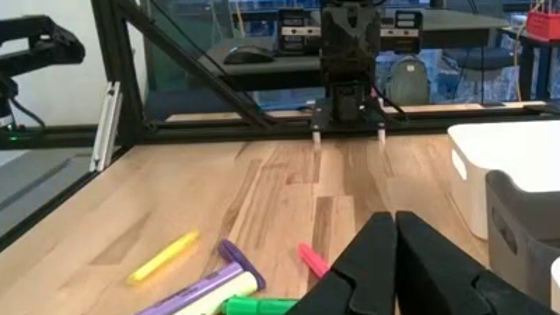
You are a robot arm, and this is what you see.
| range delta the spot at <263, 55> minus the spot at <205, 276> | 71.8 cm. |
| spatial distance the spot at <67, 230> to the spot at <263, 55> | 71.9 cm. |
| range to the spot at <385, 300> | 6.3 cm. |
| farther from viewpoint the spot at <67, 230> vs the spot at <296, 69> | The spot at <296, 69>. |
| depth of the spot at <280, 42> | 58.2 cm. |
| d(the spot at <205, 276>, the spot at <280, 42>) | 30.3 cm. |
